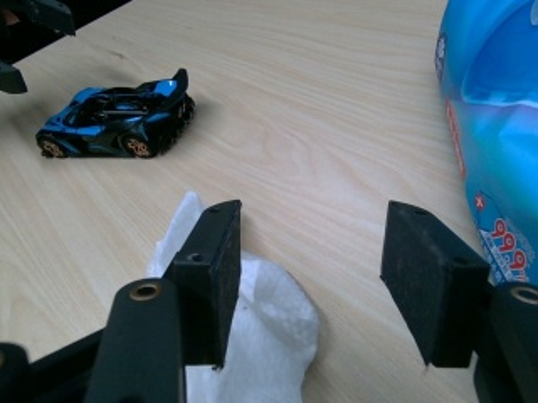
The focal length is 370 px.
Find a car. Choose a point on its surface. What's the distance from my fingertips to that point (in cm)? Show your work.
Where the fingertips would meet: at (305, 222), depth: about 11.2 cm
Car: at (118, 121), depth: about 26.7 cm
Forward = object depth - fingertip depth = 26.7 - 11.2 = 15.5 cm
Right of the fingertips: about -12.5 cm
Down from the fingertips: about -6.5 cm
Straight-line distance = sqrt(forward^2 + right^2 + down^2) = sqrt(15.5^2 + (-12.5)^2 + (-6.5)^2) = 20.9 cm
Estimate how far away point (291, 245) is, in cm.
18.7
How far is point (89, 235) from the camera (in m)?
0.230
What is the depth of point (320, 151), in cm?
22.8
